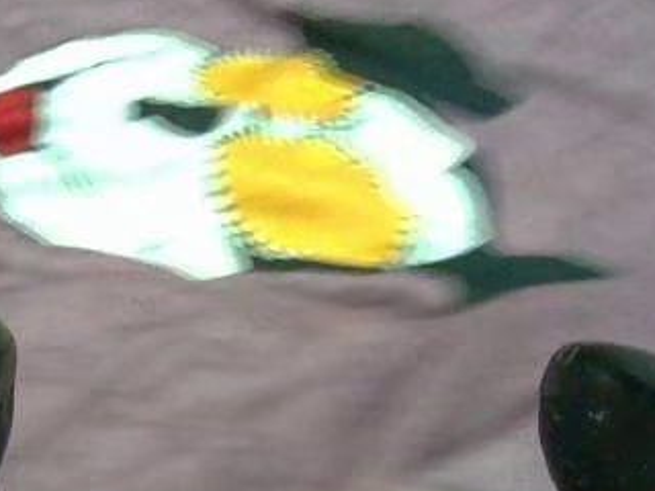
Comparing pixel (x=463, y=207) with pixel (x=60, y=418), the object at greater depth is pixel (x=463, y=207).
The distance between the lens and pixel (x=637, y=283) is 295 millimetres.
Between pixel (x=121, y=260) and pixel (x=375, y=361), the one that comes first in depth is pixel (x=375, y=361).
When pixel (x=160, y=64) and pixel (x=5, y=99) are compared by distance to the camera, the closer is pixel (x=5, y=99).
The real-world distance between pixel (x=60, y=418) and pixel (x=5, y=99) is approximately 166 millimetres.
